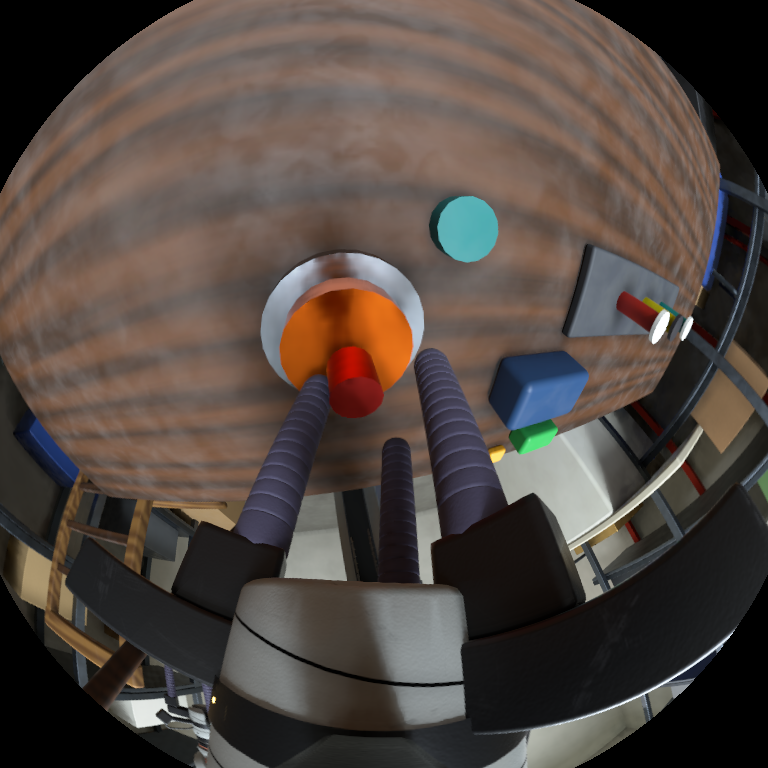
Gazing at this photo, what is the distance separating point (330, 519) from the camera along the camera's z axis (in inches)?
84.93

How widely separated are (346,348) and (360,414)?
0.112 ft

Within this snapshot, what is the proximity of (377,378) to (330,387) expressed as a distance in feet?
0.073

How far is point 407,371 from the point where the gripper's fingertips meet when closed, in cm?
7.9

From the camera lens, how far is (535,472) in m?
1.257

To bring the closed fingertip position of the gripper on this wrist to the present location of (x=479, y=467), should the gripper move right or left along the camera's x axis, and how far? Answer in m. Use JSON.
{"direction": "right", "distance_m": 0.023}

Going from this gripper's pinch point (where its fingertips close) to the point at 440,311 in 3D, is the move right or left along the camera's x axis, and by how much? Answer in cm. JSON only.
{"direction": "right", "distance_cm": 4.3}

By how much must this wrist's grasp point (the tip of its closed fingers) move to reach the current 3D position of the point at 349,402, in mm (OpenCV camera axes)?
(-15, 1, -21)

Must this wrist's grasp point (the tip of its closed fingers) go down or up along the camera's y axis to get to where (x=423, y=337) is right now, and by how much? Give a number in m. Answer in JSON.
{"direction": "up", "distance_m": 0.043}

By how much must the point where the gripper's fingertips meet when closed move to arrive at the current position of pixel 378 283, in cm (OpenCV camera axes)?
(-0.2, -6.8, 0.7)

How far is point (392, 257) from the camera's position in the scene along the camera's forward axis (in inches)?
5.99

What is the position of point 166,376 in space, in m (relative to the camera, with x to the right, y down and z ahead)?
(-0.180, -0.006, 0.161)

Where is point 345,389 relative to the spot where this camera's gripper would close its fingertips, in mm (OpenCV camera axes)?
(-16, -5, -26)

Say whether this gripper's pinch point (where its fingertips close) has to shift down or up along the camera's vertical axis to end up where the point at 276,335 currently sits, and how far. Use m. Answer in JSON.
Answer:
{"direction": "up", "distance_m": 0.038}

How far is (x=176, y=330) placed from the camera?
14.2 cm

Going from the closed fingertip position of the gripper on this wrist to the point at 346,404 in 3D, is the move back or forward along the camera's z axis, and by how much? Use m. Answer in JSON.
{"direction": "back", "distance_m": 0.020}

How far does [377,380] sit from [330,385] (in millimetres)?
22

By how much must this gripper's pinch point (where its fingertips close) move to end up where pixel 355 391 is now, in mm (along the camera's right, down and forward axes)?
(-12, -4, -24)

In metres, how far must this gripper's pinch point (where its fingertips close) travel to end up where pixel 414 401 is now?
0.103

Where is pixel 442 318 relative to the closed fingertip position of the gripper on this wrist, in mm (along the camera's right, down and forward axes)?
(46, -57, 48)
